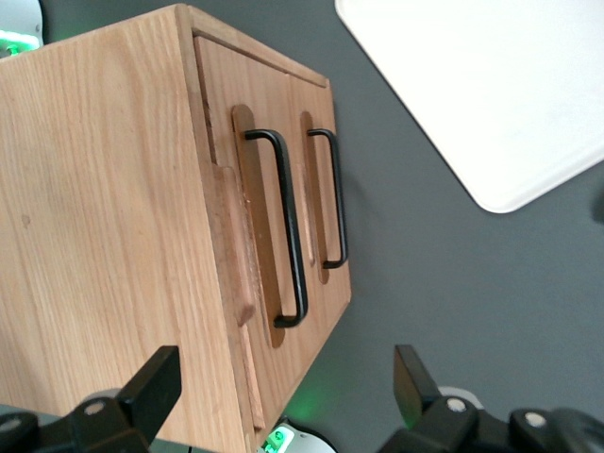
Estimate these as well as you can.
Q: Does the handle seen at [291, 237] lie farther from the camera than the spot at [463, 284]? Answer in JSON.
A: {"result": false}
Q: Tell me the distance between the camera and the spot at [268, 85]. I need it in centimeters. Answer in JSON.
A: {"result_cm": 33.9}
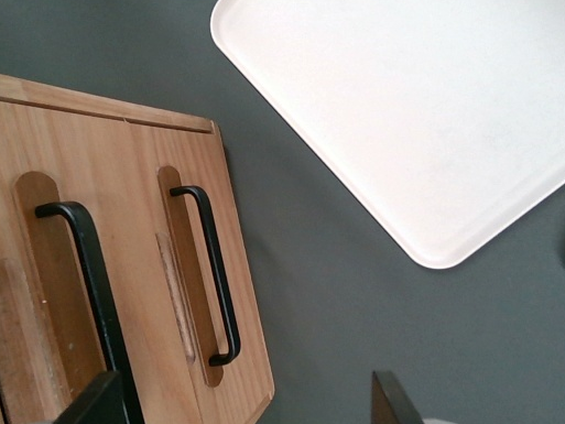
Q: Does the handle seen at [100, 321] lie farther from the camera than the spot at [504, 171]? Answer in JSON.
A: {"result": false}
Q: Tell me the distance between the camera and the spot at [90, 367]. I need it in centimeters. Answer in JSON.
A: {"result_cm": 25.7}
